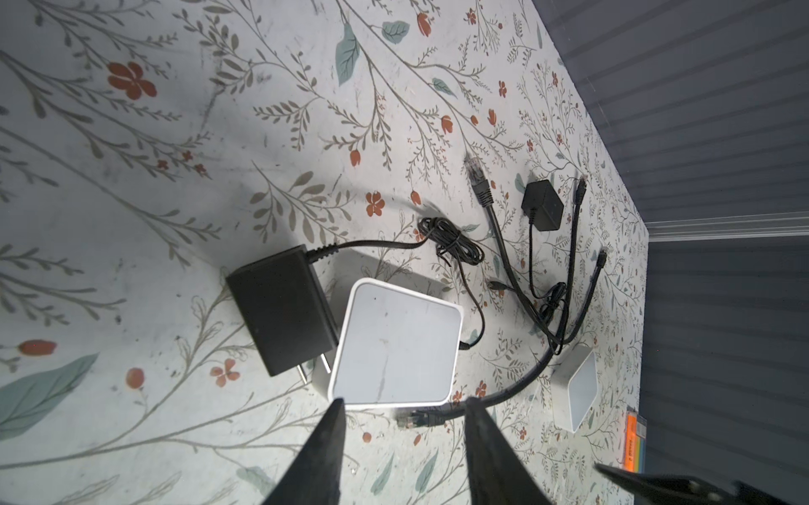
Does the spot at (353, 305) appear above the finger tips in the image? yes
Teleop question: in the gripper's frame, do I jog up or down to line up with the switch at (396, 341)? down
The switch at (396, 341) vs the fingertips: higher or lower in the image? higher
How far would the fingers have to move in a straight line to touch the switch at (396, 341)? 3.5 in
